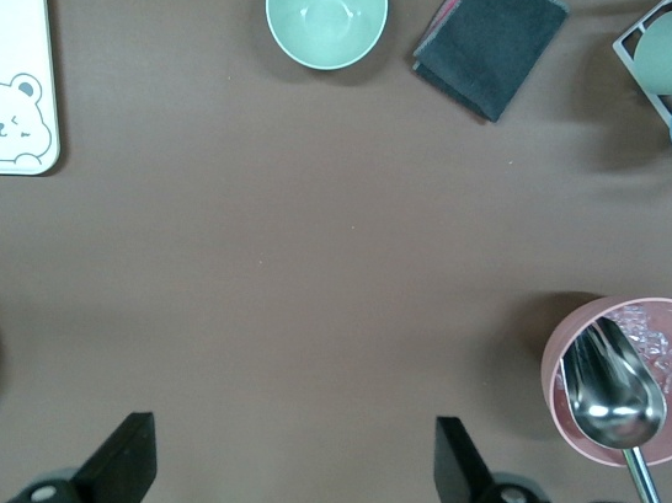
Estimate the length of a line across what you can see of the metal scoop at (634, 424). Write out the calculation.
Real size: about 7.7 cm
Endpoints: (603, 445), (665, 405)
Size in pixels = sqrt((665 - 603)^2 + (445 - 405)^2) = 74 px
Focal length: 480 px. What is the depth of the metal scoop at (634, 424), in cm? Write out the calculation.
Distance = focal length * real size / size in pixels = 480 * 7.7 / 74 = 49.9 cm
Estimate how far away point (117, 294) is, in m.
0.58
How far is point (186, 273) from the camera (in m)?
0.57
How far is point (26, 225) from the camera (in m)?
0.56
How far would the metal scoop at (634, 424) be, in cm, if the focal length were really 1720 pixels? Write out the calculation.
Distance = focal length * real size / size in pixels = 1720 * 7.7 / 74 = 179.0 cm
